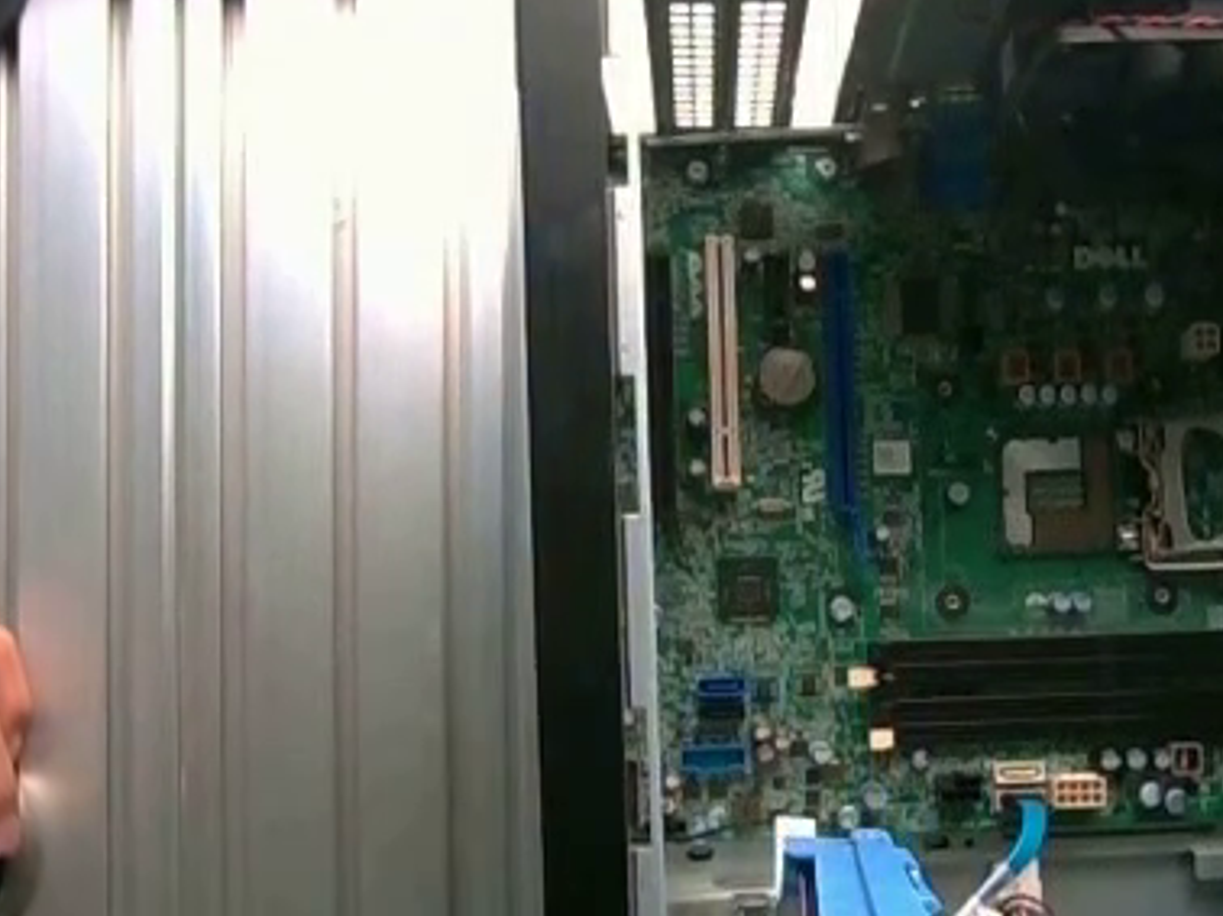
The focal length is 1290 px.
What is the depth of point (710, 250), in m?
0.43
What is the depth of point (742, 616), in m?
0.44
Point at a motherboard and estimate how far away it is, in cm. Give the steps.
Position in the image: (994, 467)
Endpoints: (994, 199), (994, 830)
Apparent size = 830 - 199 = 631 px
Physical size ~ 22.2 cm
Distance = focal length * physical size / apparent size = 1290 * 22.2 / 631 = 45.4 cm
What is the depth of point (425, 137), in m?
0.46
